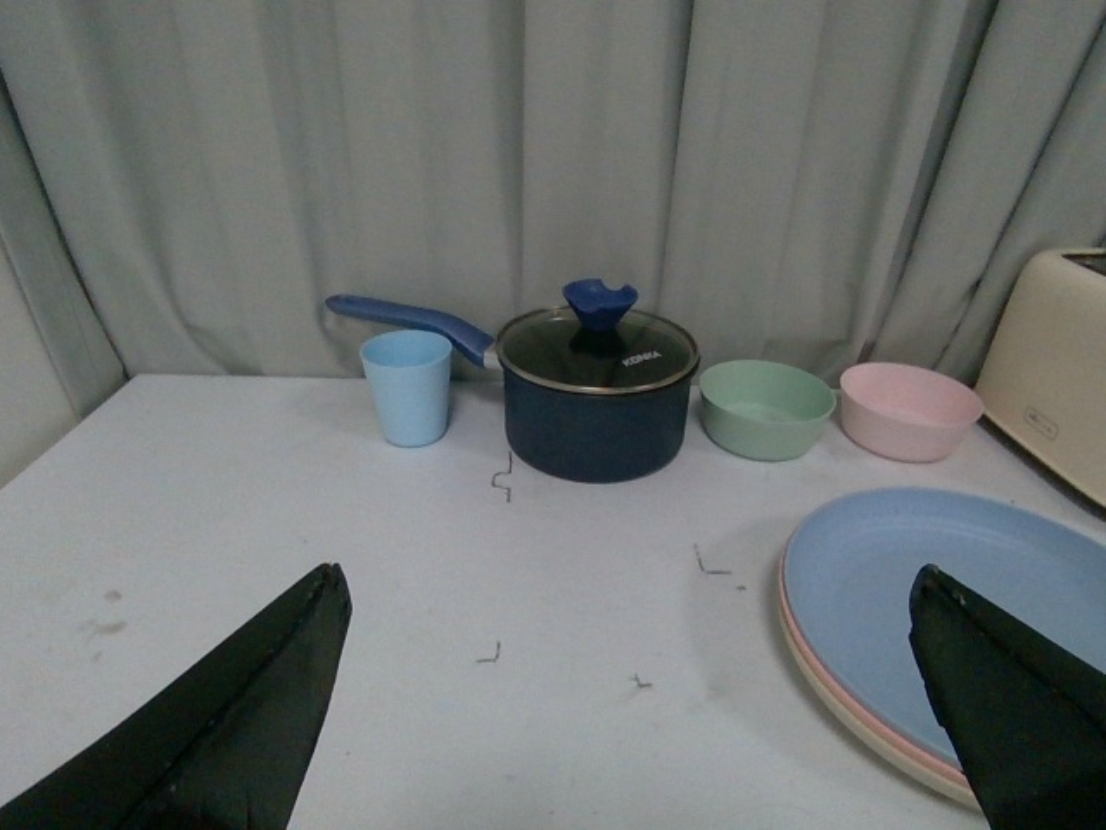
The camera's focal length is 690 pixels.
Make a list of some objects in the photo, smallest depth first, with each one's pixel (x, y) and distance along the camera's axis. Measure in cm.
1. blue plate: [849, 569]; 46.1 cm
2. dark blue saucepan: [597, 388]; 50.4 cm
3. light blue cup: [406, 372]; 55.2 cm
4. gray curtain: [823, 187]; 58.2 cm
5. cream toaster: [1041, 381]; 58.5 cm
6. green bowl: [752, 408]; 66.1 cm
7. pink bowl: [890, 410]; 66.3 cm

